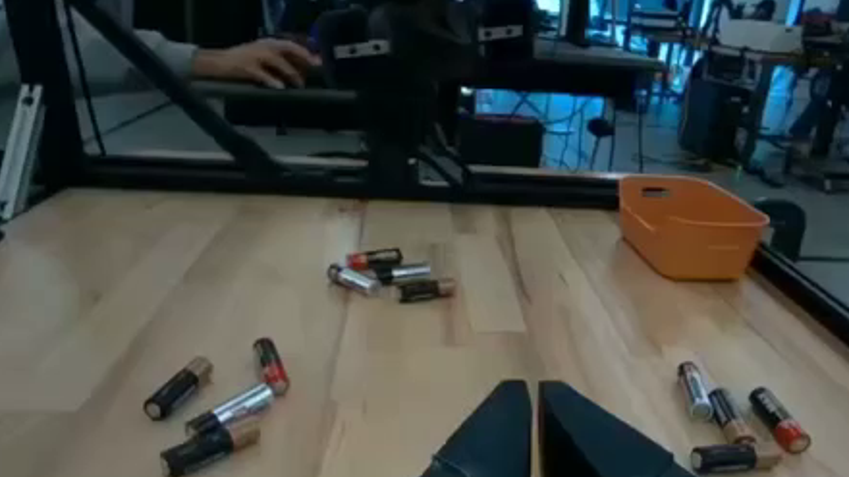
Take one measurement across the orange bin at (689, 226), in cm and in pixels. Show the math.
True size ≈ 13.5 cm
Opposite edges: (622, 227), (763, 227)
Size in pixels = 763 − 622 = 141 px
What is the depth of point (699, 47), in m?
4.728
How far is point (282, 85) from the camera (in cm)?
97.7
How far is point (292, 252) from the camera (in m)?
0.568
